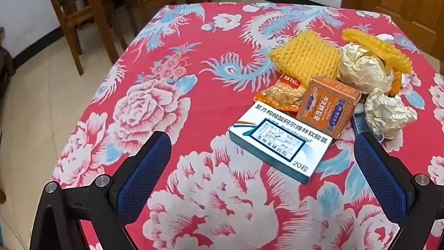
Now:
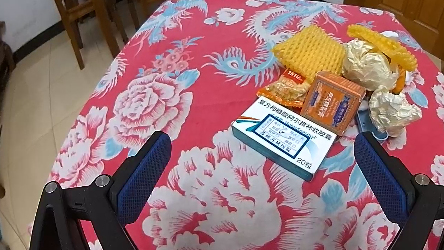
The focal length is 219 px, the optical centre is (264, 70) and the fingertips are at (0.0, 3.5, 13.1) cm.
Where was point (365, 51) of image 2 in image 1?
[360, 55]
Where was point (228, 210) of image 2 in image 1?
[226, 213]
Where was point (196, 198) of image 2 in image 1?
[194, 202]
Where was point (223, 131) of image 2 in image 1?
[221, 136]
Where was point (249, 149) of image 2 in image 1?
[246, 153]
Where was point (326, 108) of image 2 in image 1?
[322, 111]
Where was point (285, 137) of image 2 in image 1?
[282, 141]
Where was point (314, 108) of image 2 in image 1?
[309, 112]
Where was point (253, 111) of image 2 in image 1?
[250, 115]
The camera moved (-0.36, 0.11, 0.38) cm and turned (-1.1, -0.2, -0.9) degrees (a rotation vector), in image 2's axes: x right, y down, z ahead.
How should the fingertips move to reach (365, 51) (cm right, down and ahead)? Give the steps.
In image 1: (360, 55)
Lens distortion: small
Without the rotation = (360, 55) rotated by (1.1, 0.2, 0.9) degrees = (361, 52)
Parallax in x = 361 − 365 = -4 px, too small to triangulate
Estimated depth ≈ 21.7 cm
Right of the camera ≈ 10.9 cm
Down from the camera ≈ -2.0 cm
From the fingertips = (right, down, depth) − fingertips = (10.9, -2.0, 21.7) − (0.0, 3.5, 13.1) = (10.9, -5.5, 8.6) cm
Between the fingers? no
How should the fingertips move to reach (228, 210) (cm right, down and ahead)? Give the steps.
In image 1: (226, 213)
Lens distortion: too large to triangulate
Estimated depth ≈ 15.5 cm
Right of the camera ≈ -3.0 cm
Down from the camera ≈ 11.9 cm
From the fingertips = (right, down, depth) − fingertips = (-3.0, 11.9, 15.5) − (0.0, 3.5, 13.1) = (-3.0, 8.4, 2.4) cm
Between the fingers? no
